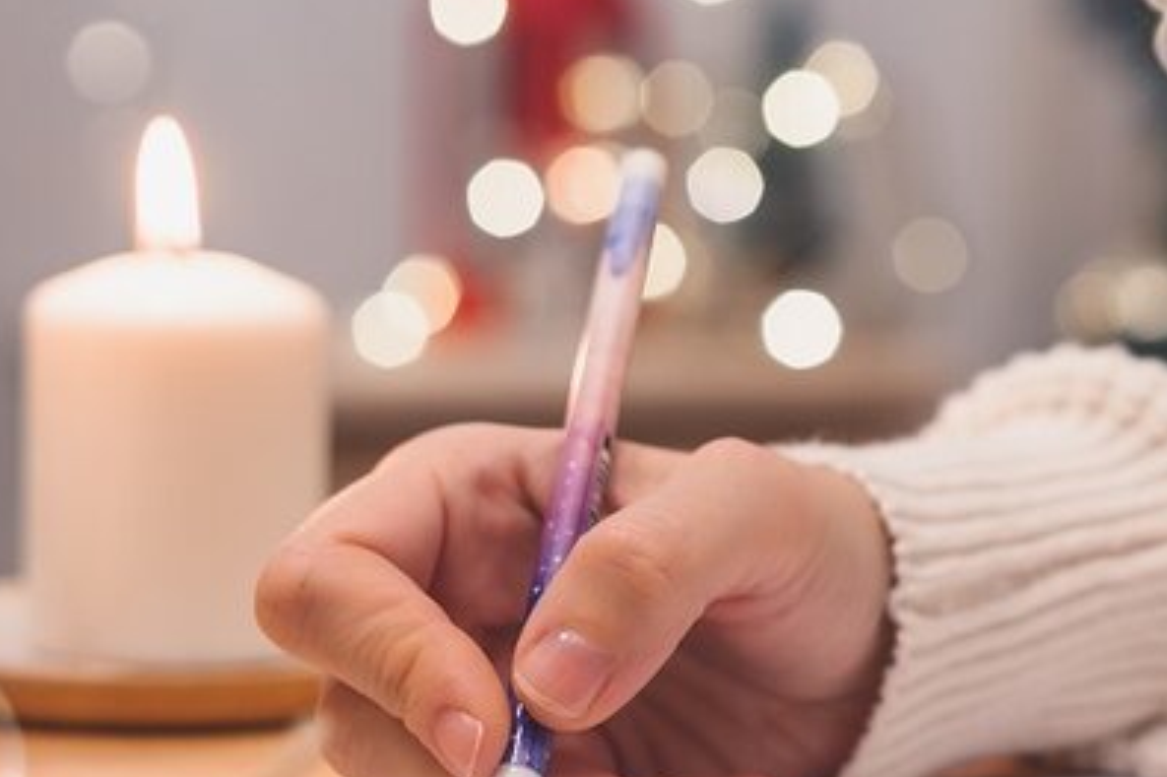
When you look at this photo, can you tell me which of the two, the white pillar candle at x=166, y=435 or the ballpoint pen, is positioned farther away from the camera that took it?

the white pillar candle

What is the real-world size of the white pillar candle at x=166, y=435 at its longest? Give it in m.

about 0.108 metres

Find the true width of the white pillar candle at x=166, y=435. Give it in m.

about 0.062 metres

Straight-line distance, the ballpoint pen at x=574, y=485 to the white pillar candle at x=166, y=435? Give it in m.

about 0.190 metres

